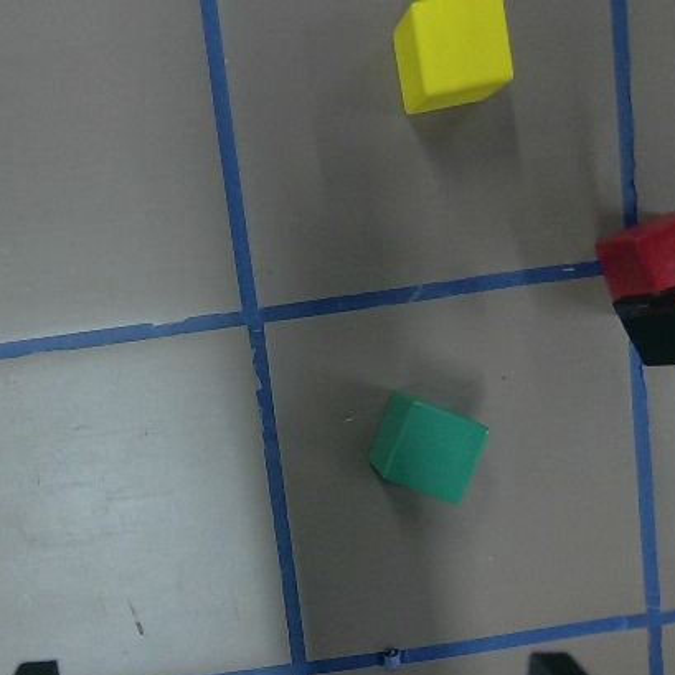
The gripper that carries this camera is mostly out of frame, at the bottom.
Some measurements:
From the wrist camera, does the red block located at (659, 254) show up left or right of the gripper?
right

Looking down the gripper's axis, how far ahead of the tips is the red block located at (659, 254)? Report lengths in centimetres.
28.6 centimetres

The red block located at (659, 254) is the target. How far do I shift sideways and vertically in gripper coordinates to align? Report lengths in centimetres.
right 22.8 centimetres, up 10.7 centimetres

